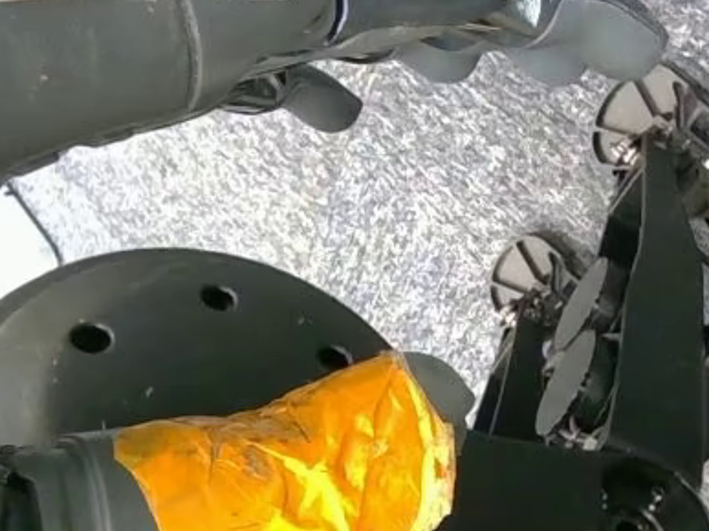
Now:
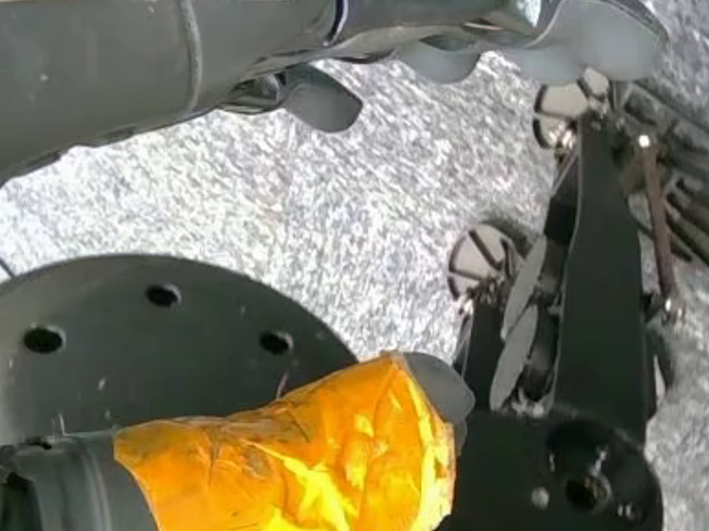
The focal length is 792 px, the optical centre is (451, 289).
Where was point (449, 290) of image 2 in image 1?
[491, 299]
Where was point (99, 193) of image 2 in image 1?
[146, 171]
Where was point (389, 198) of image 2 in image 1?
[437, 201]
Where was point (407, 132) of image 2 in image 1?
[461, 136]
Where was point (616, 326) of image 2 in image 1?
[677, 360]
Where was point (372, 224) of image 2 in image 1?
[417, 225]
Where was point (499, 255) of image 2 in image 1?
[545, 268]
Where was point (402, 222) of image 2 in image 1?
[448, 226]
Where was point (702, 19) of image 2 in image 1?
out of view
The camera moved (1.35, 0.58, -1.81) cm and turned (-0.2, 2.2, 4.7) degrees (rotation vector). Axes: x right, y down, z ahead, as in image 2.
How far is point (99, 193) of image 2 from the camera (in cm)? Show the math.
Same point in image 1: (146, 171)
Lens distortion: small
Without the rotation = (146, 171) rotated by (0.2, -2.2, -4.7) degrees = (101, 193)
Shift in x = 101 - 99 = 2 px, too small to triangulate
Depth ≈ 117.7 cm
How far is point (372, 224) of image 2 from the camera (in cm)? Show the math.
Same point in image 1: (417, 225)
Lens distortion: small
Without the rotation = (417, 225) rotated by (0.2, -2.2, -4.7) degrees = (381, 226)
Shift in x = 381 - 372 = 9 px, too small to triangulate
Depth ≈ 92.5 cm
